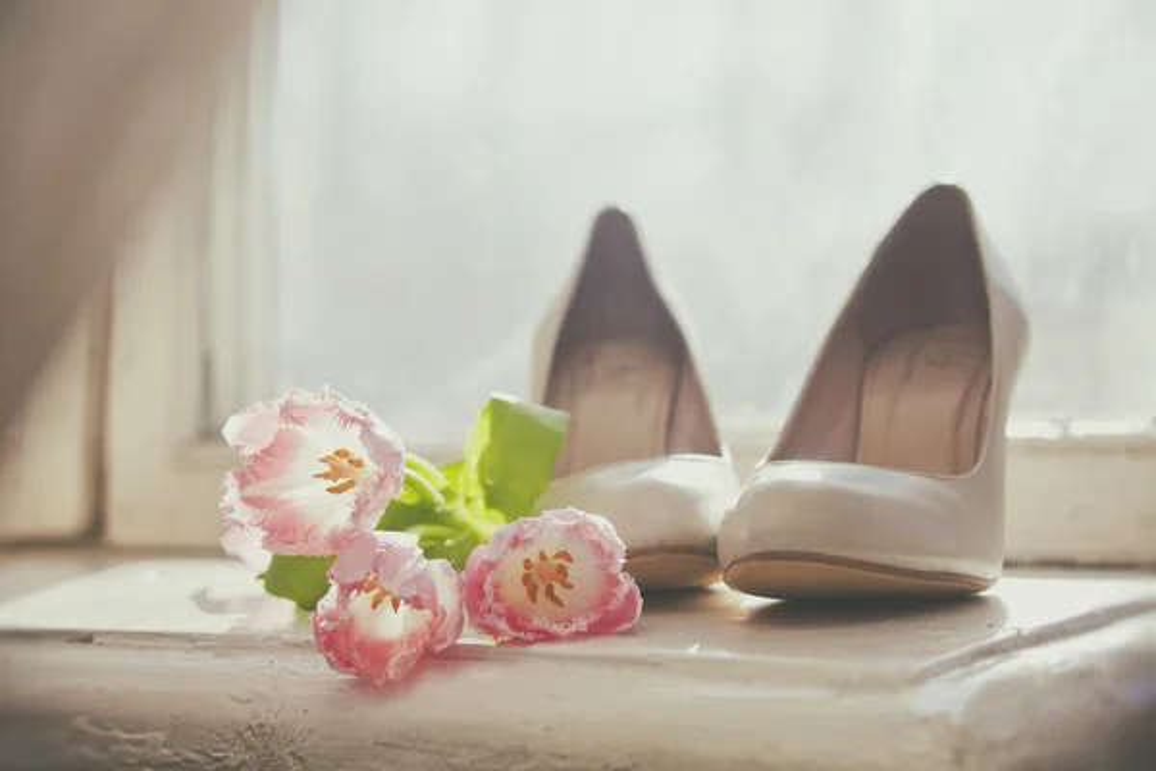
Q: Looking at the picture, what's the actual width of the white high heel shoe at (893, 428), in cm?
A: 6.5 cm.
Q: Please tell me the depth of the white high heel shoe at (893, 428) as seen from the camera. (in cm)
A: 63.1 cm.
